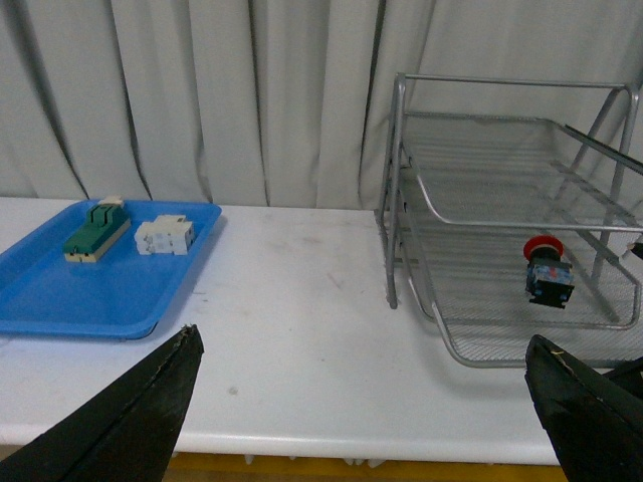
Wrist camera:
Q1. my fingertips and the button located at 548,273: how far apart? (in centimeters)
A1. Around 34.2cm, I'd say.

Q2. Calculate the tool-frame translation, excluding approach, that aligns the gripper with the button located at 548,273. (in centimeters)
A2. The gripper should go 20.6cm right and 14.0cm down.

